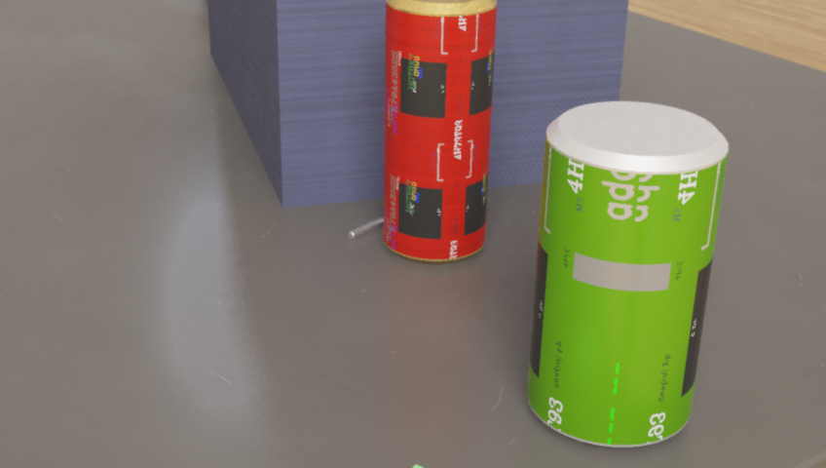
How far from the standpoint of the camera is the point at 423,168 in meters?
0.57

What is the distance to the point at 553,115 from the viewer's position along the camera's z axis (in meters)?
0.68

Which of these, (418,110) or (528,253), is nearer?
(418,110)

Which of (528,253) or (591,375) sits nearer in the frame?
(591,375)

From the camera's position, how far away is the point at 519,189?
689 mm

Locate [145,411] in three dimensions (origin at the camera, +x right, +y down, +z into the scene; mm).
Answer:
(-108, 72, 476)

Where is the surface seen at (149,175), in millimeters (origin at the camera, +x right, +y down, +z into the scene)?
(-155, -35, 698)

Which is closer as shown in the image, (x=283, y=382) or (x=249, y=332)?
(x=283, y=382)

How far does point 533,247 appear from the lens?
0.62 m

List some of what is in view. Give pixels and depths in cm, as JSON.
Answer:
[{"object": "can", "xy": [623, 270], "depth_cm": 42.2}]

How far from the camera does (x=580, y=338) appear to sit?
1.444 feet

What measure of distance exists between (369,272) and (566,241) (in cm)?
17.9

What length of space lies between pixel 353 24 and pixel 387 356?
0.20 meters

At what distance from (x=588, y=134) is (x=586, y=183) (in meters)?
0.02

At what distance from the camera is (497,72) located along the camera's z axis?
2.171 feet

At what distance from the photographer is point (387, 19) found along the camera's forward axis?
1.841 feet

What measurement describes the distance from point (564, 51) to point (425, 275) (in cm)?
16.7

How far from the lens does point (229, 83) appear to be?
827 mm
